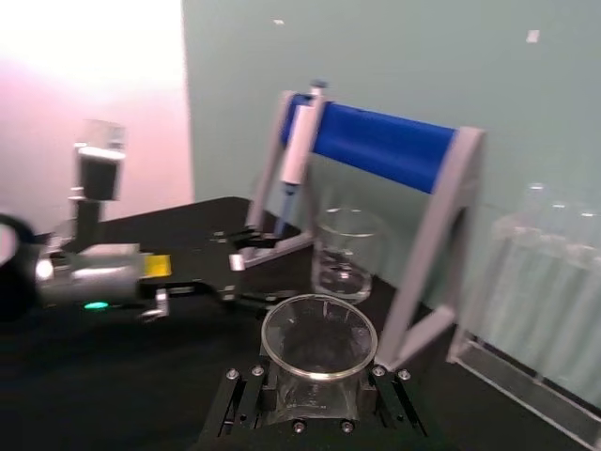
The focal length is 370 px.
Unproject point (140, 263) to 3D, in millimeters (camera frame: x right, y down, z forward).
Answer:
(-145, 35, 338)

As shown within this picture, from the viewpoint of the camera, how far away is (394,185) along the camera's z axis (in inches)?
21.54

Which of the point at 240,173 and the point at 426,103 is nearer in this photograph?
the point at 426,103

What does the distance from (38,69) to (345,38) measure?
2.180 feet

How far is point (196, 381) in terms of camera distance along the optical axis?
39.1 cm

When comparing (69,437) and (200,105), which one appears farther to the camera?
(200,105)

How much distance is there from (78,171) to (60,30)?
0.750 meters

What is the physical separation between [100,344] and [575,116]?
564 millimetres

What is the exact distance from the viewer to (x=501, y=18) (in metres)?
0.388

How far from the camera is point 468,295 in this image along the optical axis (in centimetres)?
50.5

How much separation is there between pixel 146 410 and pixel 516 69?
51.4 centimetres

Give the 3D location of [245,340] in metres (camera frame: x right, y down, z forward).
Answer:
(-0.064, 0.141, 0.452)

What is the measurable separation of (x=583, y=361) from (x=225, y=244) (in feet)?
1.349

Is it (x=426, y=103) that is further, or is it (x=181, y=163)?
(x=181, y=163)

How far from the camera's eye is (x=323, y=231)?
1.619ft

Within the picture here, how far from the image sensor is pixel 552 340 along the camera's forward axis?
1.387 feet

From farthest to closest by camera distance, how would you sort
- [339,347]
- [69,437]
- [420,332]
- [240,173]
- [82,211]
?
[240,173]
[420,332]
[69,437]
[82,211]
[339,347]

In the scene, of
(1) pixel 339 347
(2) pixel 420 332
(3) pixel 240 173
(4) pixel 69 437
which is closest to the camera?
(1) pixel 339 347

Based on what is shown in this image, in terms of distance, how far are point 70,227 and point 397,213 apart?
1.390ft

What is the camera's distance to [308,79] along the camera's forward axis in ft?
2.068

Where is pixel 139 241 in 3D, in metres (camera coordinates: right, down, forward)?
(-0.278, 0.028, 0.645)

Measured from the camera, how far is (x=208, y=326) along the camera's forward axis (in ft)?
1.541

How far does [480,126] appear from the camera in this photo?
0.431m
